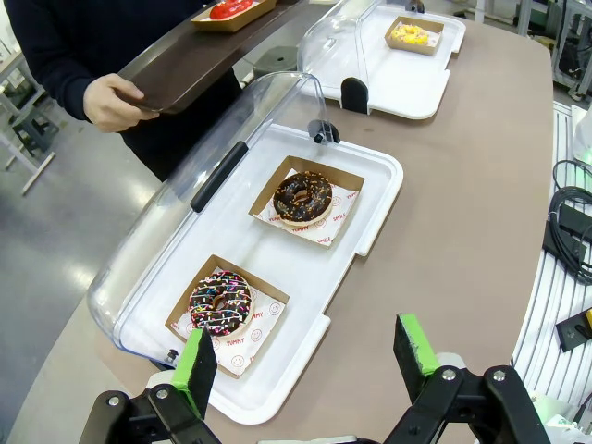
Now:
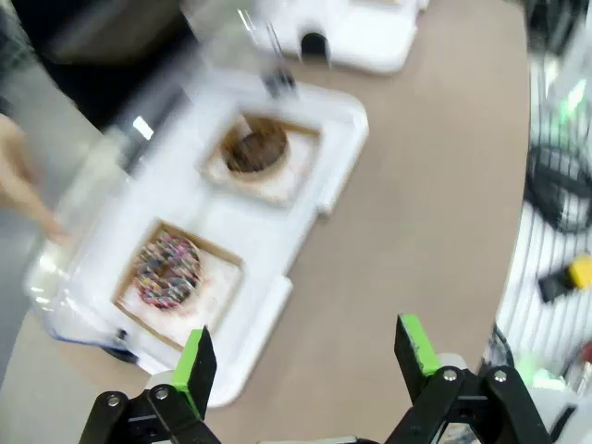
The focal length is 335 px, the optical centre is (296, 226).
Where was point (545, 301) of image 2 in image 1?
[563, 348]
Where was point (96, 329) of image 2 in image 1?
[150, 349]
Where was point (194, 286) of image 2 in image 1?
[244, 318]
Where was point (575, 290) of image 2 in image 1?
out of view
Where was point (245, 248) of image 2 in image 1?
[290, 287]
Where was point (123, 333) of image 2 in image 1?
[175, 353]
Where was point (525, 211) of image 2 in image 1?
[546, 262]
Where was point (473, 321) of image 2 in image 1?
[489, 361]
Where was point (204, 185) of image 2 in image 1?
[256, 228]
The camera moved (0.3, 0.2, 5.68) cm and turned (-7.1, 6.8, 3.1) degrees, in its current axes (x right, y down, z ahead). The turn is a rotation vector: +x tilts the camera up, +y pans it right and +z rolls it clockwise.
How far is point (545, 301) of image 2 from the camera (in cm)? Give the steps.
Same point in image 1: (563, 348)
Lens distortion: too large to triangulate
Depth by eye ≈ 47.0 cm
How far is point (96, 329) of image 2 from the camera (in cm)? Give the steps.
Same point in image 1: (150, 349)
Lens distortion: too large to triangulate
Depth by eye ≈ 37.6 cm
